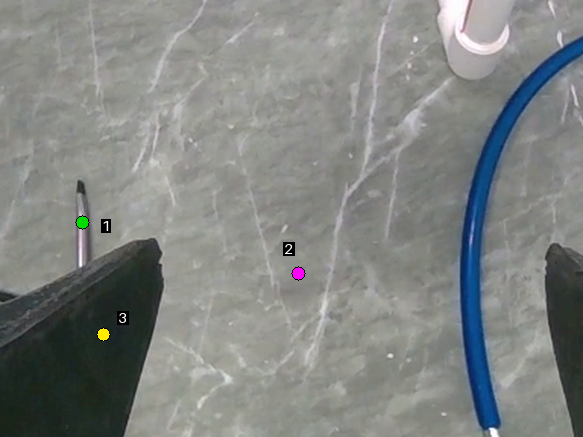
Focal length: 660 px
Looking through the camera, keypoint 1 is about 0.415 metres away.
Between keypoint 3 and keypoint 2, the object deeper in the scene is keypoint 2.
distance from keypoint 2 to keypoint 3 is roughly 0.277 metres
